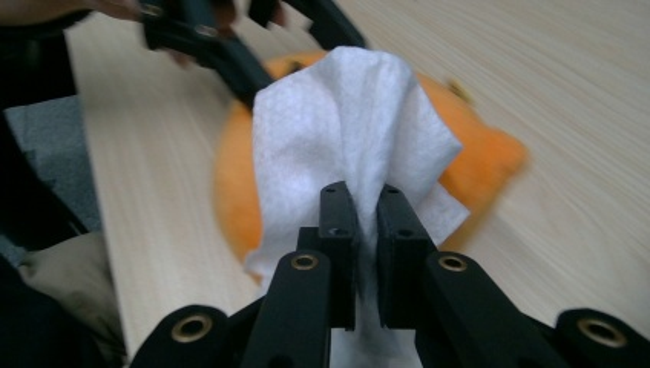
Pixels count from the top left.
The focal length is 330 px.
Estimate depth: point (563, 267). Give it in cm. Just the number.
17.8
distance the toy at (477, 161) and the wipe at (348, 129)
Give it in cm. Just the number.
4.9
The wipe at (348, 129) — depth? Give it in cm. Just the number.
10.3
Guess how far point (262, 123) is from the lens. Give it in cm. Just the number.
11.6
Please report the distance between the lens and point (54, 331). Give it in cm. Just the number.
22.5
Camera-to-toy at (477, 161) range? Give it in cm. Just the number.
11.7
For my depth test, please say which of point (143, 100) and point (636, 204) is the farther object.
point (143, 100)
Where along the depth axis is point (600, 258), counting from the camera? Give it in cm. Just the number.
17.9
